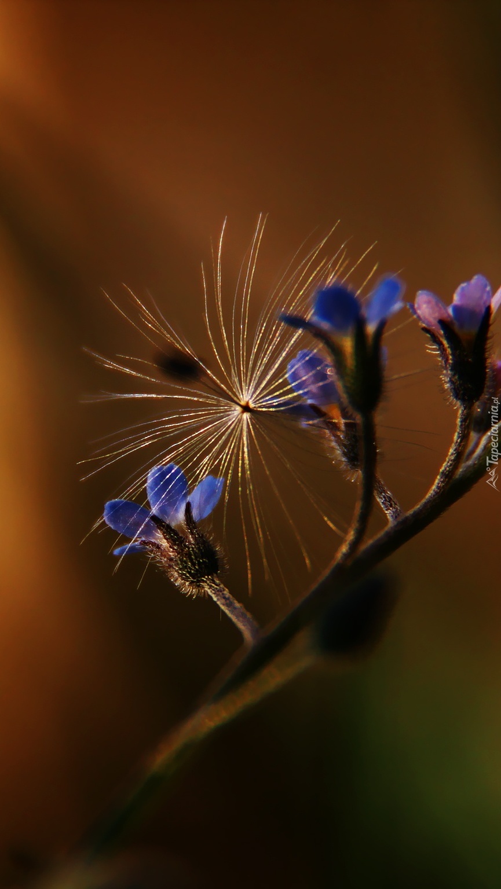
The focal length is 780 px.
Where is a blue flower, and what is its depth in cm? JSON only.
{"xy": [353, 337], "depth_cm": 3.6}
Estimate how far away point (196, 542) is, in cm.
4.2
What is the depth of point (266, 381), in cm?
4.8
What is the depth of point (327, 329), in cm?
3.7
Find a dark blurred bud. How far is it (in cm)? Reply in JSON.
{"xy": [357, 619], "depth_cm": 3.4}
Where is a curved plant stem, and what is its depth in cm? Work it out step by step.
Pixel: (283, 643)
Opposite edges: (87, 857), (489, 430)
Size in pixels = sqrt((489 - 87)^2 + (857 - 430)^2) = 586 px
Actual size ≈ 2.7 cm
Depth = focal length * actual size / size in pixels = 780 * 2.7 / 586 = 3.6 cm
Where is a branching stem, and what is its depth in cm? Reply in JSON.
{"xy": [233, 610], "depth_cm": 4.1}
